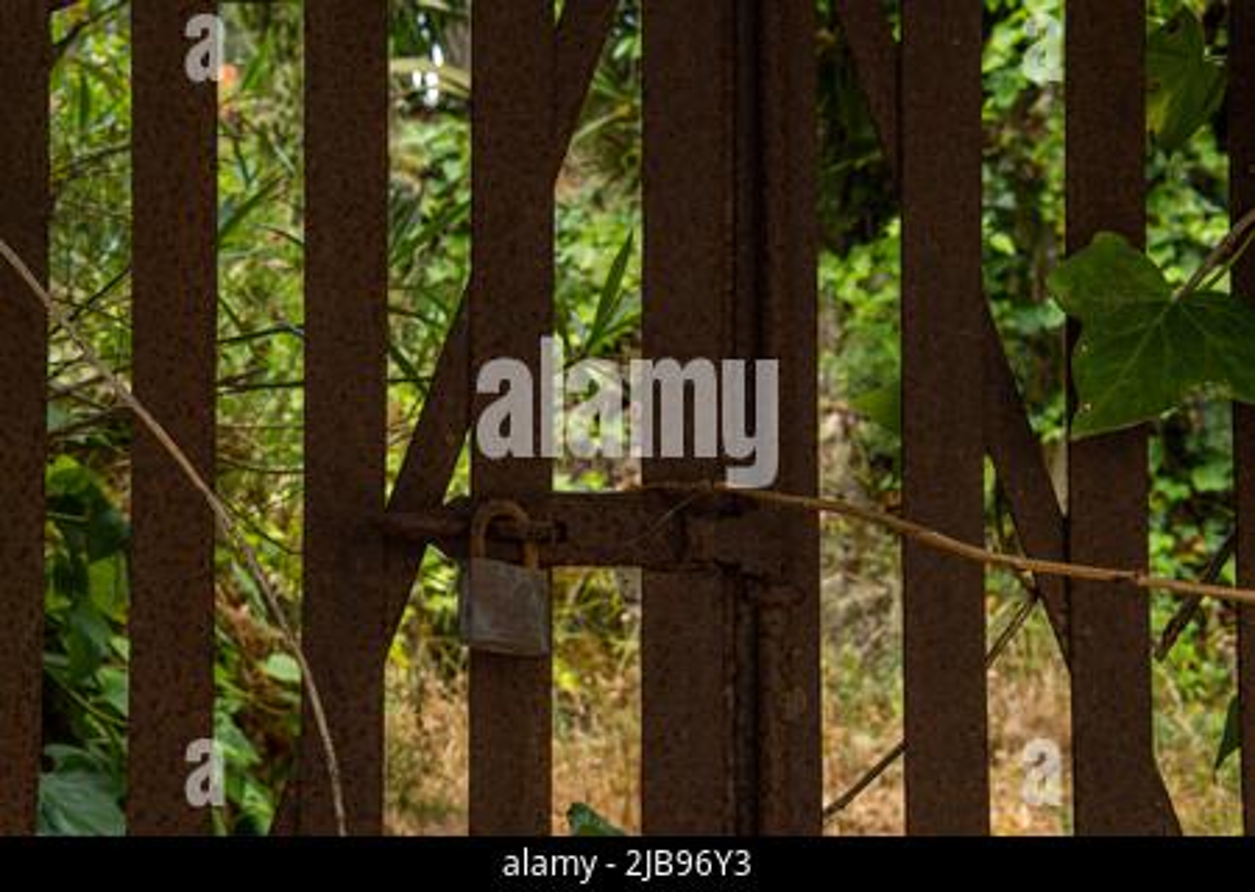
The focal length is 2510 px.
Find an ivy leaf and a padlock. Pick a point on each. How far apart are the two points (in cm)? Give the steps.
Ivy leaf: pixel (1181, 82), depth ≈ 138.2 cm
Padlock: pixel (503, 592), depth ≈ 128.1 cm
Offset across the image ≈ 46.0 cm
Depth offset = 138.2 − 128.1 = 10.1 cm
Total distance = √(offset across the image² + depth offset²) = √(46.0² + 10.1²) = 47.1 cm
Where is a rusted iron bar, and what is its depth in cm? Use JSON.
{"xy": [617, 533], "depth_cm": 132.0}
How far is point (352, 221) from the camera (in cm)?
131.1
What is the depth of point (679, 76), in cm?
132.6
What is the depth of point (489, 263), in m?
1.314
